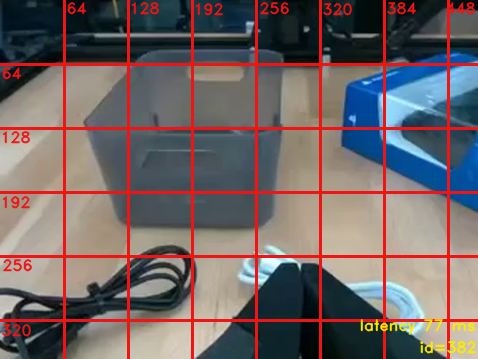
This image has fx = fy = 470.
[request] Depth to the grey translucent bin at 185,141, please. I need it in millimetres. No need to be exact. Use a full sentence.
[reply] The grey translucent bin at 185,141 sits 318 mm from the camera.
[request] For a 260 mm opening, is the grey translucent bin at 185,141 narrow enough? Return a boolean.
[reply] True
